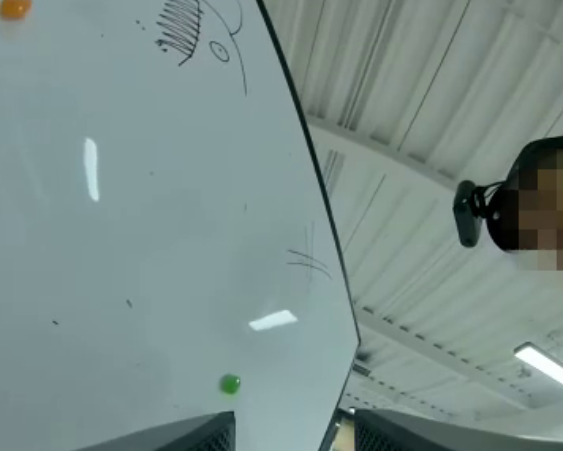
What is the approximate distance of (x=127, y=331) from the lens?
0.206m

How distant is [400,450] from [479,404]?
452.2cm

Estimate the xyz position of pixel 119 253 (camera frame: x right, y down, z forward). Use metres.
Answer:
(-0.160, 0.020, 0.215)

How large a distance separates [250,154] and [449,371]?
10.861 feet

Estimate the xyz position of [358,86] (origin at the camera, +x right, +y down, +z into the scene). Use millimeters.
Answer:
(462, -912, 1467)

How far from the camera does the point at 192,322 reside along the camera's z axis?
273 mm

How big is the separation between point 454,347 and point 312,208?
2.894m

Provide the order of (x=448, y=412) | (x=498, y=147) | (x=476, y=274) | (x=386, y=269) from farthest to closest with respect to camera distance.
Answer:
(x=448, y=412) > (x=386, y=269) > (x=476, y=274) > (x=498, y=147)

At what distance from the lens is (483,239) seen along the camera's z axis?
1495 mm

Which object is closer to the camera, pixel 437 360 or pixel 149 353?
pixel 149 353

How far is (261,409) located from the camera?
35.9 centimetres

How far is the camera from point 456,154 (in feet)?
4.456

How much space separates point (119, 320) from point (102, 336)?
0.023 m

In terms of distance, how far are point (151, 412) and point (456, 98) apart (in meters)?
1.834

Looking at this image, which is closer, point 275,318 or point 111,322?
point 111,322

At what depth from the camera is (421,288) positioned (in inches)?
79.08

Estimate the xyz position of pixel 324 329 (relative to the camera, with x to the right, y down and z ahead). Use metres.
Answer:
(0.118, 0.280, 0.594)

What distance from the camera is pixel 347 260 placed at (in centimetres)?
229.6

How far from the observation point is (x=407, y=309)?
223.4cm

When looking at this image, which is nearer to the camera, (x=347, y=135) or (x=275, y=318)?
(x=275, y=318)

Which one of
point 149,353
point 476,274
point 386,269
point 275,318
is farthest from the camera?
point 386,269

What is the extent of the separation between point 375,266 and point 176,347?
218.7 centimetres

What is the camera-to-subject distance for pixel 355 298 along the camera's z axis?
2.533 meters
